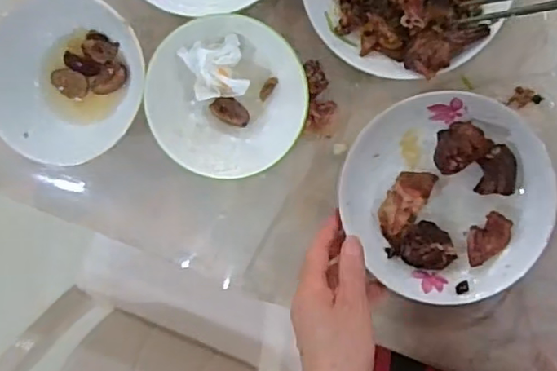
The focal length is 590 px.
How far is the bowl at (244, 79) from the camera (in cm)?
47.6
